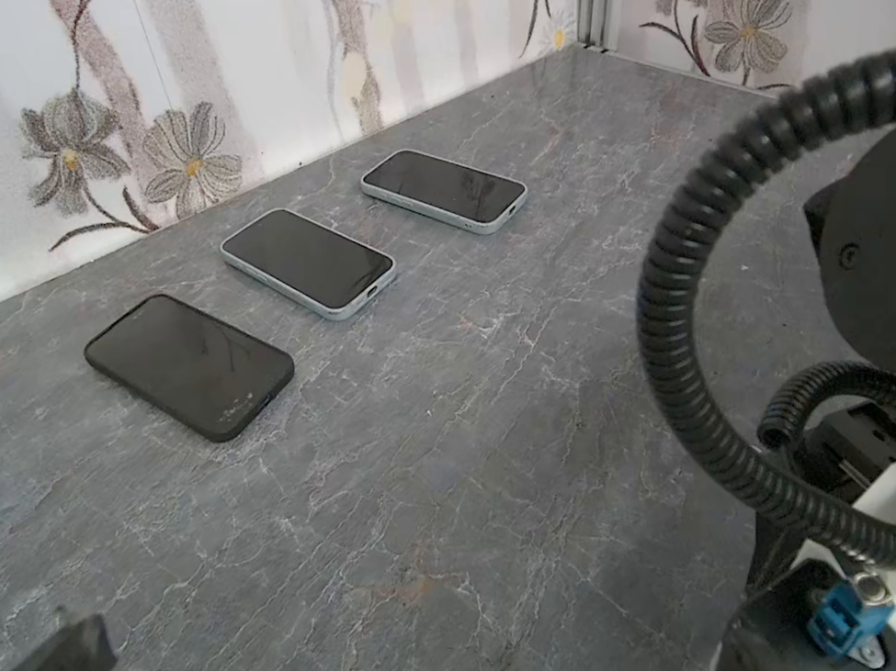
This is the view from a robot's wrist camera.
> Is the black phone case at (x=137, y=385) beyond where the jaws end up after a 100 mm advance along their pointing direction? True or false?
True.
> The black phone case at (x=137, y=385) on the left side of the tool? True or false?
True.
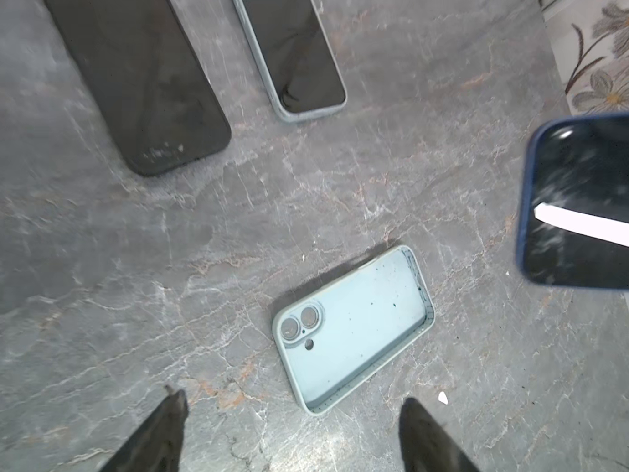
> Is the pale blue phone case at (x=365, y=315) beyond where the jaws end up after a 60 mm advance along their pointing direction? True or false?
True.
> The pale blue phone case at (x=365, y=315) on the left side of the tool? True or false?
False.
